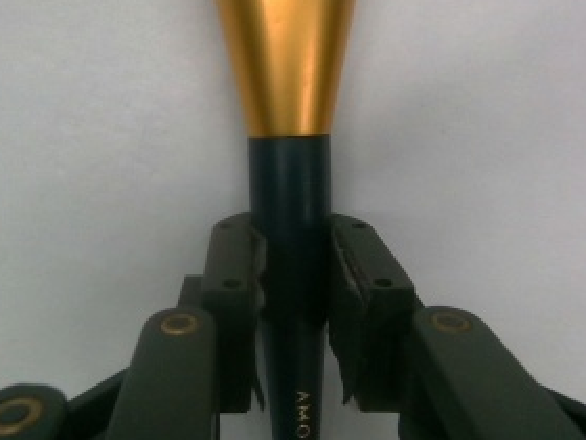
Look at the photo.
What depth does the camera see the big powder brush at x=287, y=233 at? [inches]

The depth is 3.3 inches.

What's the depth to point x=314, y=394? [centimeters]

Depth: 9.2 centimeters.

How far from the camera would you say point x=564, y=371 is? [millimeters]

It's 129 millimeters away.

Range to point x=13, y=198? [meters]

That's 0.095 meters.

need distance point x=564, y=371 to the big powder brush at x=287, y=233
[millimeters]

That's roughly 94 millimeters.

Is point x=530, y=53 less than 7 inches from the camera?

yes

